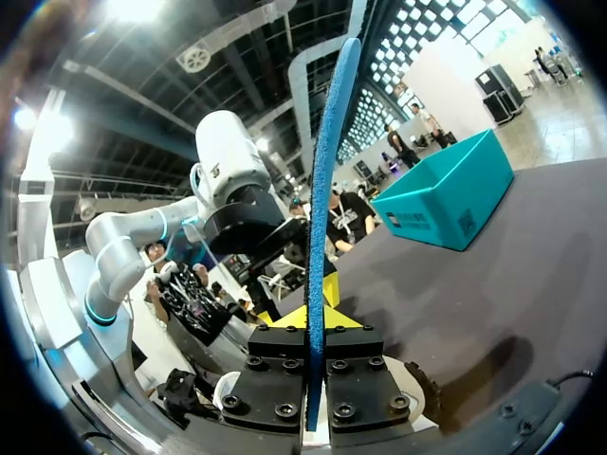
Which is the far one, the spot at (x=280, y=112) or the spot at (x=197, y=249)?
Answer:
the spot at (x=280, y=112)
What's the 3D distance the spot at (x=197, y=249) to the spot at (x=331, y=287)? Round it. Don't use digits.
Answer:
one hundred eighty-seven centimetres
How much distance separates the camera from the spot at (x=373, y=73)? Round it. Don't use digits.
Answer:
five hundred twenty-nine centimetres
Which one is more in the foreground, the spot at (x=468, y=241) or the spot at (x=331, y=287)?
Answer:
the spot at (x=331, y=287)
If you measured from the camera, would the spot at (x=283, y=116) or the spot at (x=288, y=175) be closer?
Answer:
the spot at (x=283, y=116)
